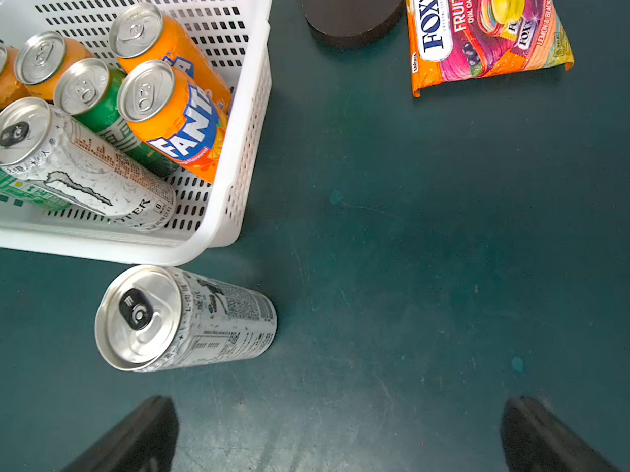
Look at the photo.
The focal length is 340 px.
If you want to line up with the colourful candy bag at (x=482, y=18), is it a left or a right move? right
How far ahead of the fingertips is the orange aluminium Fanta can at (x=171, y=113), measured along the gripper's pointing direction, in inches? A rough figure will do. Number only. 9
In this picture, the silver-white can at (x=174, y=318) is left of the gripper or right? left
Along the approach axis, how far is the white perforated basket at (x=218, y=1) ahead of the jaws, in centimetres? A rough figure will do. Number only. 34
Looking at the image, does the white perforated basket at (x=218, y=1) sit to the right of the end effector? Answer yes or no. No.
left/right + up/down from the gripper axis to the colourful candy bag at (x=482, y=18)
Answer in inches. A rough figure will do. right by 6 / up by 4
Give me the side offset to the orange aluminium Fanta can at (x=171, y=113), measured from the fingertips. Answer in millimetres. left by 133
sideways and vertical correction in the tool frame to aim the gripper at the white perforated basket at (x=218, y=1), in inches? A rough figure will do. left by 5 / up by 5
